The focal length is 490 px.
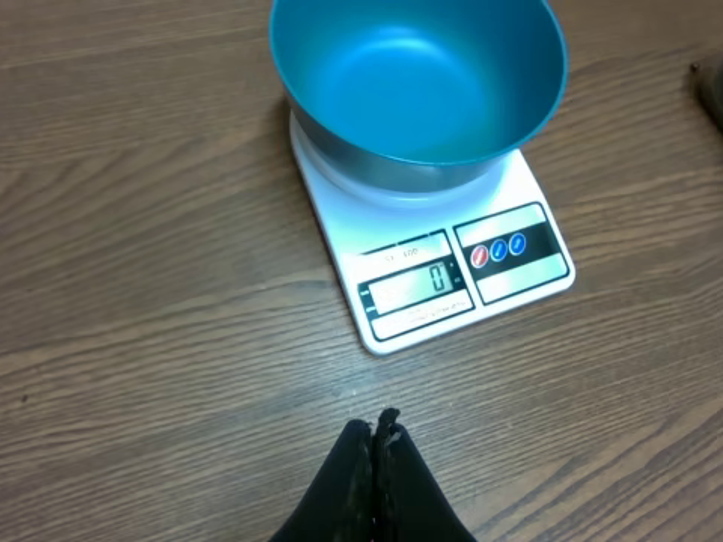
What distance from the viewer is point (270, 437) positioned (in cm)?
28.3

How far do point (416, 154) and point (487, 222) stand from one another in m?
0.065

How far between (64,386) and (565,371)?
0.996 ft

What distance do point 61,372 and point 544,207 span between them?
318mm

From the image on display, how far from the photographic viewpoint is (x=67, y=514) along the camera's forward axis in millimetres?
261

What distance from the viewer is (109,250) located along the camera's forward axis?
0.314m

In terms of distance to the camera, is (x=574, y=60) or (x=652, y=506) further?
(x=574, y=60)

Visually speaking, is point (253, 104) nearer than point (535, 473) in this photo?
No

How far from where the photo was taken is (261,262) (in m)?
0.320

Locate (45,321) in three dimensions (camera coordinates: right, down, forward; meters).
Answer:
(-0.187, 0.030, 0.295)

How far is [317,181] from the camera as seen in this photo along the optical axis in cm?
31.9

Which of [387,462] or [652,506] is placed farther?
[652,506]

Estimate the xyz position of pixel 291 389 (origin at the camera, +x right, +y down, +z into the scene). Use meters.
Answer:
(-0.042, 0.070, 0.294)

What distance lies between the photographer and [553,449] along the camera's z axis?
29.4cm

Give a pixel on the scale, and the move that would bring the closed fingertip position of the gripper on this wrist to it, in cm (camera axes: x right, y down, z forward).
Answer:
(458, 295), offset (5.8, -1.8, 21.2)

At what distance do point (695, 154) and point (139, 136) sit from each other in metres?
0.429

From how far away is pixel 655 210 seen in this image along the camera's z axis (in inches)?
14.33

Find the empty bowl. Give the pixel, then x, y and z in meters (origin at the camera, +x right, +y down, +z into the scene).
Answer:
(416, 91), at (0.037, -0.122, 0.330)

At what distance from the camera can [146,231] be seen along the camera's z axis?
32.1 centimetres
